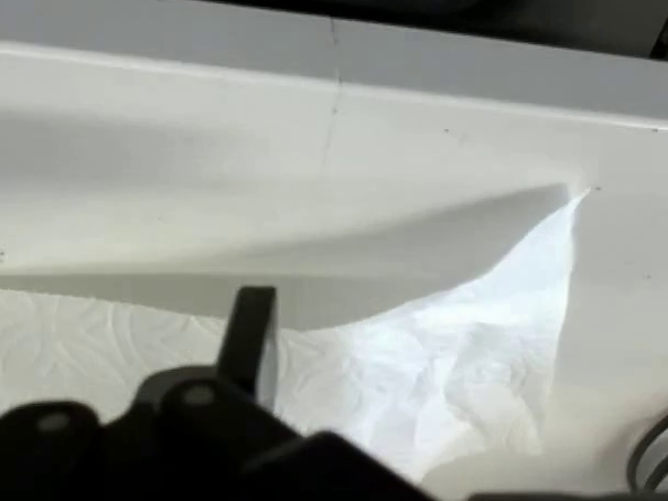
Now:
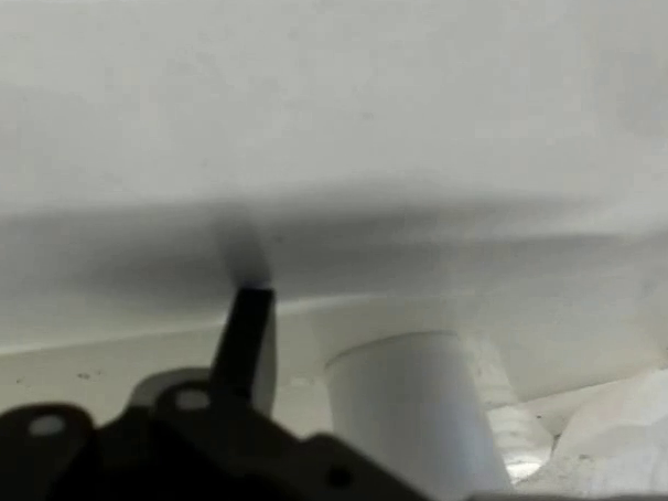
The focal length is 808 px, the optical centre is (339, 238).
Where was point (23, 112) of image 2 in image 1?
[45, 111]
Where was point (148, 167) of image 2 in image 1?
[93, 153]
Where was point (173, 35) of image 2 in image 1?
[104, 84]
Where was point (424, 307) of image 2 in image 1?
hidden
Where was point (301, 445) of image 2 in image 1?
on the gripper
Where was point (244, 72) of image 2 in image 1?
[132, 106]
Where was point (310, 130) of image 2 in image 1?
[164, 144]
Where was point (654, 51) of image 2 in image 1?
[313, 123]
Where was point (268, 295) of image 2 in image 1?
on the gripper
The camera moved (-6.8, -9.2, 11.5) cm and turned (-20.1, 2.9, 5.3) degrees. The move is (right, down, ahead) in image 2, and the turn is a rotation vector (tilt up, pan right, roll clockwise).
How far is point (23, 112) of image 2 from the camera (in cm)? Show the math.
Same point in image 1: (45, 111)
Lens distortion: small
Without the rotation = (45, 111) rotated by (20.1, -2.9, -5.3) degrees = (-69, -181)
Disparity in y = -181 − 112 = -293 px
Pixels from centre = -181 − 238 = -419 px
Depth = (focal length × move down − pixels from centre × move ahead) / disparity = (808 × (-9.2) − (-419) × 11.5) / (-293) = (-7433.6 − (-4818.5)) / (-293) = -2615.1 / (-293) = 8.9 cm
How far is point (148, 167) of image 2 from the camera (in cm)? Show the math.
Same point in image 1: (93, 153)
Lens distortion: small
Without the rotation = (93, 153) rotated by (20.1, -2.9, -5.3) degrees = (-3, -133)
Disparity in y = -133 − 167 = -300 px
Pixels from centre = -133 − 238 = -371 px
Depth = (focal length × move down − pixels from centre × move ahead) / disparity = (808 × (-9.2) − (-371) × 11.5) / (-300) = (-7433.6 − (-4266.5)) / (-300) = -3167.1 / (-300) = 10.6 cm
